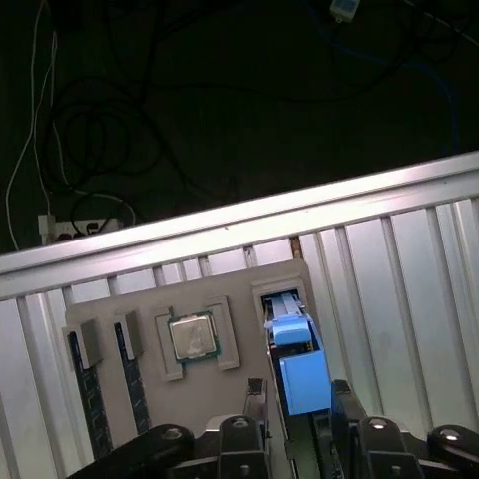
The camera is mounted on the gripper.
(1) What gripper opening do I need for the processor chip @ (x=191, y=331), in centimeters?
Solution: 3.4cm or so.
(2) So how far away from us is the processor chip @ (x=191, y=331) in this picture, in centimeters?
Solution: I'd estimate 31.6cm.
